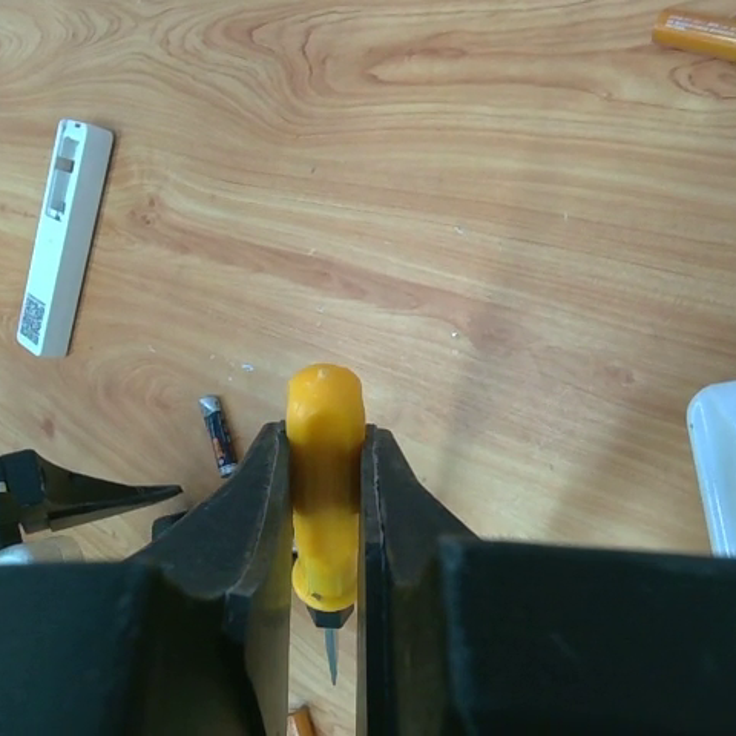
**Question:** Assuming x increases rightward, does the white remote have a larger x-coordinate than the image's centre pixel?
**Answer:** No.

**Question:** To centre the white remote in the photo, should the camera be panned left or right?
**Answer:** Left.

